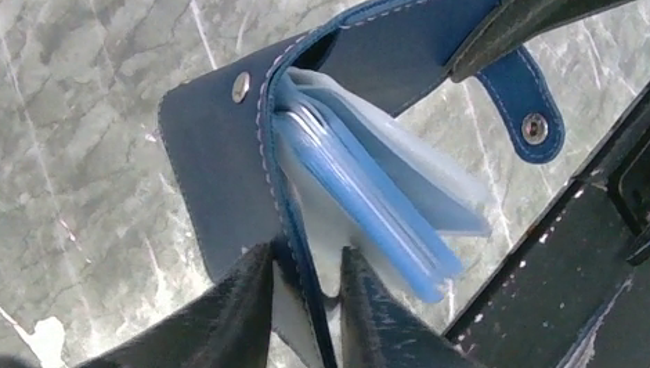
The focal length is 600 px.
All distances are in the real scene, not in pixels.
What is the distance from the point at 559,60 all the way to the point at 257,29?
183 millimetres

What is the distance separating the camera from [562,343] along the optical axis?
330 mm

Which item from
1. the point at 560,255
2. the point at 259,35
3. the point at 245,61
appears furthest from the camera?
the point at 560,255

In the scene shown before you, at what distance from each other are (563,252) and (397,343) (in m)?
0.279

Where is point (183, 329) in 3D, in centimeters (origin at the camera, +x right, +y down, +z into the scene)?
(-2.1, 2.2, 9.1)

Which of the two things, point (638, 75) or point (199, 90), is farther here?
point (638, 75)

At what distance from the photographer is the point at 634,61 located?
372 mm

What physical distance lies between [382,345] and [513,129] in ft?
0.401

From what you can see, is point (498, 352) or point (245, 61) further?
point (498, 352)

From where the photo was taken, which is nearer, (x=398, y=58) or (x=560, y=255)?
(x=398, y=58)

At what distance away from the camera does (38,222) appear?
0.225m

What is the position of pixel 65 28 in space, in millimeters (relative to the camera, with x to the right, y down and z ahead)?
(-101, -61, 234)

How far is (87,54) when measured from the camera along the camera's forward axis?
23.7 centimetres

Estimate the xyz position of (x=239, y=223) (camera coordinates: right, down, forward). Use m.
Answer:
(-0.020, 0.009, 0.140)

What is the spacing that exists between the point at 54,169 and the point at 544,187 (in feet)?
0.819

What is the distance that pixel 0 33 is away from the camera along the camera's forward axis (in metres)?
0.224

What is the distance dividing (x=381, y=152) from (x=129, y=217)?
0.144 m

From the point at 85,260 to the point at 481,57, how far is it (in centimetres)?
16.5

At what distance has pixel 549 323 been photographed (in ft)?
1.074

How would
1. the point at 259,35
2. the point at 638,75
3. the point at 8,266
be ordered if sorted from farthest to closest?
the point at 638,75 > the point at 259,35 > the point at 8,266

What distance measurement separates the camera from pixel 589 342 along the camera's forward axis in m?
0.334

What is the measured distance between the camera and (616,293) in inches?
13.65

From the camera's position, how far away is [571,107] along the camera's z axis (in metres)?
0.346
